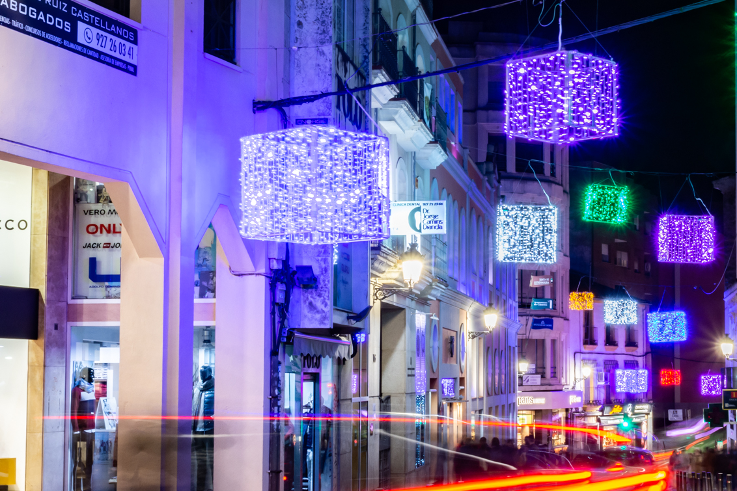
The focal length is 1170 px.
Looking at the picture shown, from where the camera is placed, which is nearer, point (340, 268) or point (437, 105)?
point (340, 268)

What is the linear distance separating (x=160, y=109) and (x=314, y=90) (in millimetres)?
4308

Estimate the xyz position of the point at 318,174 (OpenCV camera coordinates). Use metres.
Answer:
(-0.68, -0.98, 16.29)

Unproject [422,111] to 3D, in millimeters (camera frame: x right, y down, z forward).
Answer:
(1417, -3483, 30509)

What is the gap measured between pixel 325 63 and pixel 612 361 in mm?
57501

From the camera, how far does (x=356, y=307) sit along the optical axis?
23794 millimetres

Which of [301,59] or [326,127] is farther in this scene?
[301,59]

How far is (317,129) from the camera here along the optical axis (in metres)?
16.3

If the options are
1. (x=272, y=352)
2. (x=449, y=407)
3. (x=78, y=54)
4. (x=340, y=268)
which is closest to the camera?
(x=78, y=54)

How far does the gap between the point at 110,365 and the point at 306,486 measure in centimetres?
457

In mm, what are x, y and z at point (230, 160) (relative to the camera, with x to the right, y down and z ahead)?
(-2078, -1279, 17917)

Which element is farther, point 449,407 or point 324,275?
point 449,407

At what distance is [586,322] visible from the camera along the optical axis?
7204 cm

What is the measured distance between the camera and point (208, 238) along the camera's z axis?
19.5 m

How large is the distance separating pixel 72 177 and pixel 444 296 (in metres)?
18.4

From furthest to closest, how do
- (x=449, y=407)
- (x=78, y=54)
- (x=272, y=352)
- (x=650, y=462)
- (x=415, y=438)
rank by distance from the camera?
(x=650, y=462) > (x=449, y=407) > (x=415, y=438) > (x=272, y=352) > (x=78, y=54)

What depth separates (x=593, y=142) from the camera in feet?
234

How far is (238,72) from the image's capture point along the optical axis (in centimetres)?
1827

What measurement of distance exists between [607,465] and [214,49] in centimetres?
2969

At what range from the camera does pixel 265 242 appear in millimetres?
18540

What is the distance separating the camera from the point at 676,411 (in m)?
77.6

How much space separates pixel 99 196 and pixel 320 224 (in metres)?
4.49

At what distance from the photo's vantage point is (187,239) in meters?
16.6
